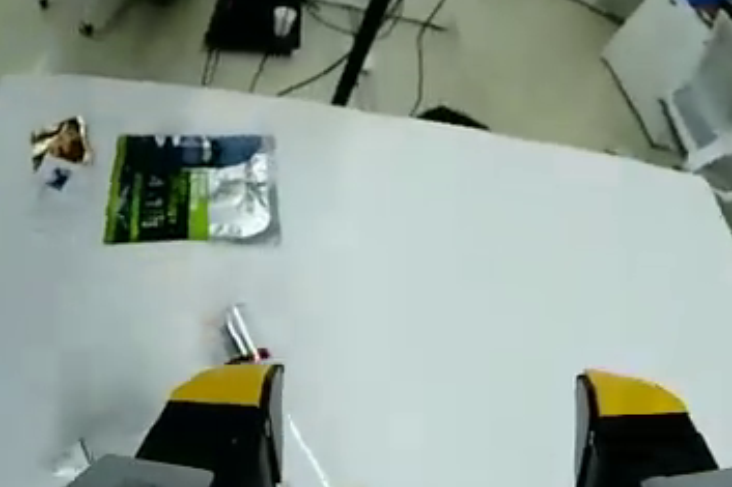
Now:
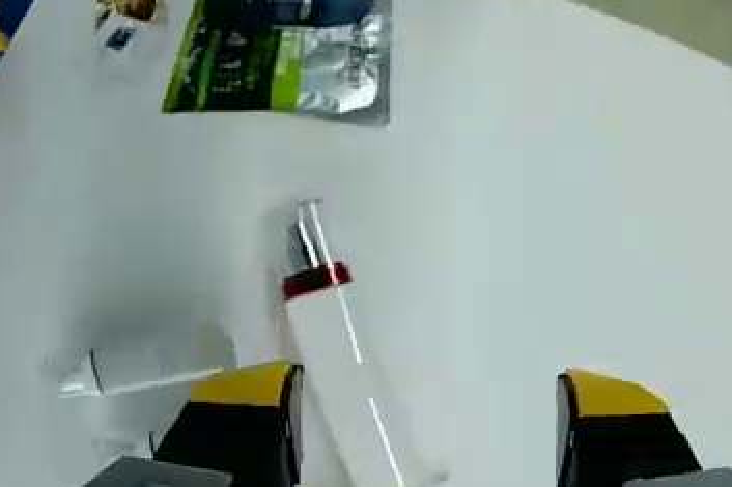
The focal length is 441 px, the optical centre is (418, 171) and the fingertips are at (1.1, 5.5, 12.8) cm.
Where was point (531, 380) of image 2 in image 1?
[450, 419]
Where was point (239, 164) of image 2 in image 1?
[171, 283]
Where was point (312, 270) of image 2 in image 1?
[243, 357]
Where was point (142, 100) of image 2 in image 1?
[84, 234]
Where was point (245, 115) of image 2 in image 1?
[171, 244]
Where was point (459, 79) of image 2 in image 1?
[334, 200]
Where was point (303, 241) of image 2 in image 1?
[233, 336]
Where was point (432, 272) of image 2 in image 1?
[337, 349]
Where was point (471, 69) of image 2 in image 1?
[343, 191]
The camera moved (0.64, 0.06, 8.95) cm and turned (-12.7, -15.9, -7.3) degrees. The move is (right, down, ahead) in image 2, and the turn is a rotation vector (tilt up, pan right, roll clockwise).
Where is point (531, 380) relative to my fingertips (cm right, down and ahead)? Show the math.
Match in image 1: (450, 419)
Lens distortion: too large to triangulate
Depth ≈ 25.0 cm
Right of the camera ≈ 7.2 cm
Down from the camera ≈ 13.2 cm
From the fingertips = (right, down, depth) − fingertips = (7.2, 13.2, 25.0) − (1.1, 5.5, 12.8) = (6.1, 7.7, 12.2) cm
Between the fingers? no
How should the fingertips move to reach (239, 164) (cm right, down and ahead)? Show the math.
Match in image 1: (171, 283)
Lens distortion: too large to triangulate
Depth ≈ 25.9 cm
Right of the camera ≈ -11.2 cm
Down from the camera ≈ -0.5 cm
From the fingertips = (right, down, depth) − fingertips = (-11.2, -0.5, 25.9) − (1.1, 5.5, 12.8) = (-12.3, -6.0, 13.1) cm
Between the fingers? no
